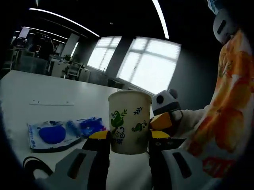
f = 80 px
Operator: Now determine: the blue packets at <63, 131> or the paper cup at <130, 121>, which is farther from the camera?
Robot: The blue packets
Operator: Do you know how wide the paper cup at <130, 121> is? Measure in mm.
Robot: 52 millimeters
